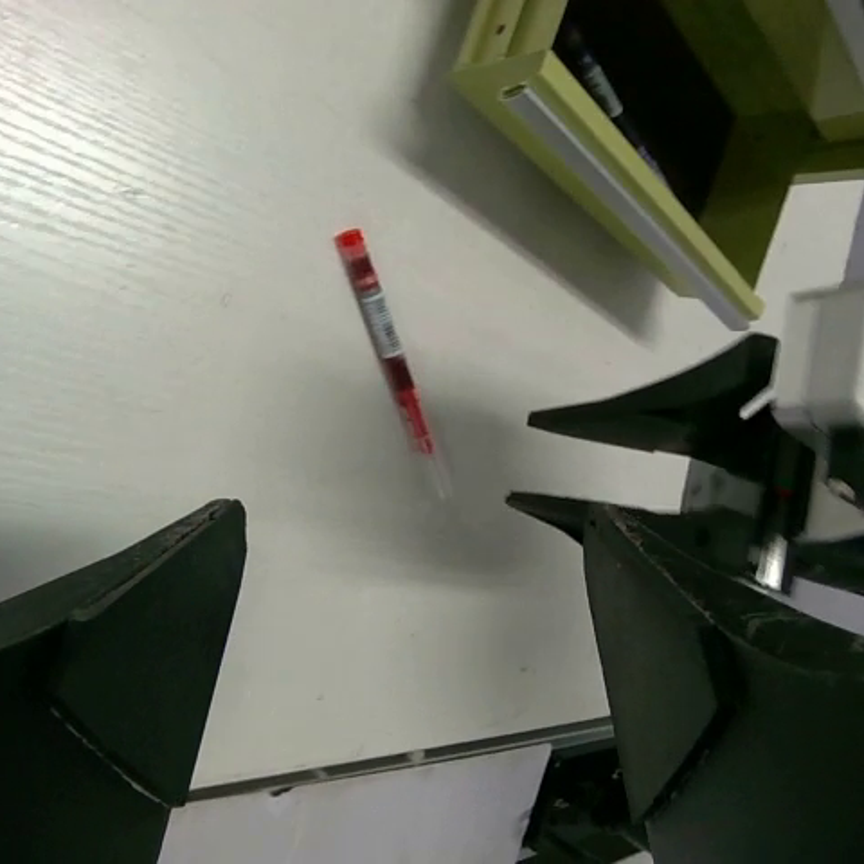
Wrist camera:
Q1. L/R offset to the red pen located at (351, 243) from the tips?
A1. From here, 0.032 meters to the left.

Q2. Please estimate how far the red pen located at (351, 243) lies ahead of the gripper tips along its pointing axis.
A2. 0.173 meters forward.

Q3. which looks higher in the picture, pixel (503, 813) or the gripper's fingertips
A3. The gripper's fingertips are higher in the picture.

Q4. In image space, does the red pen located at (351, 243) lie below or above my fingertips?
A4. The red pen located at (351, 243) appears above the fingertips in the picture.

